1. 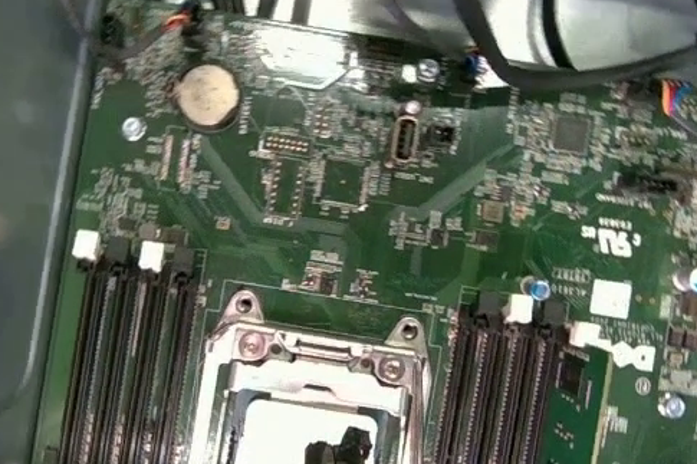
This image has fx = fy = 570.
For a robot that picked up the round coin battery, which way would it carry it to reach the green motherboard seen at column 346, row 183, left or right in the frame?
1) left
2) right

2)

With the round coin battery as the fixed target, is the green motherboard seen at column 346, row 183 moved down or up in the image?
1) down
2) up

2)

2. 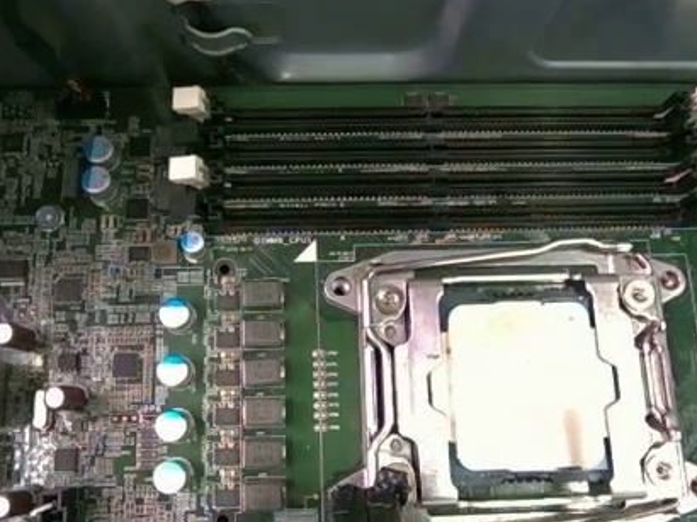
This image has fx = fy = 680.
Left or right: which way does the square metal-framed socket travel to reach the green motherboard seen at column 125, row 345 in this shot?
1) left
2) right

1)

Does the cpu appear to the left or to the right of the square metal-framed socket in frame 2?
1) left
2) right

1)

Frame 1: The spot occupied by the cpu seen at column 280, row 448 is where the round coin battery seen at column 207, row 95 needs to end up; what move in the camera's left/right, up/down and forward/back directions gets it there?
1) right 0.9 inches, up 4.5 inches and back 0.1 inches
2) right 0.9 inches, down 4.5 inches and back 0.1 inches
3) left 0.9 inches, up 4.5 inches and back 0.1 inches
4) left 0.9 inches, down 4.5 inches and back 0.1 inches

2)

